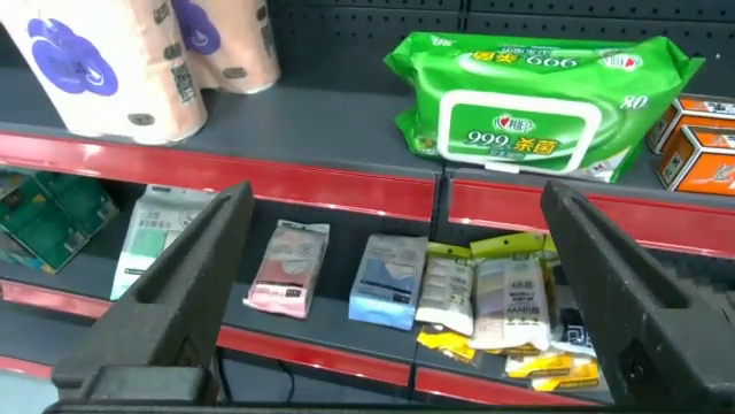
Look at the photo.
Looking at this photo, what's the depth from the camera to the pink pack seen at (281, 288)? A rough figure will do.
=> 72 centimetres or so.
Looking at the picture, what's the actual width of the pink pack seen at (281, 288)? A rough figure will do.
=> 12 centimetres or so.
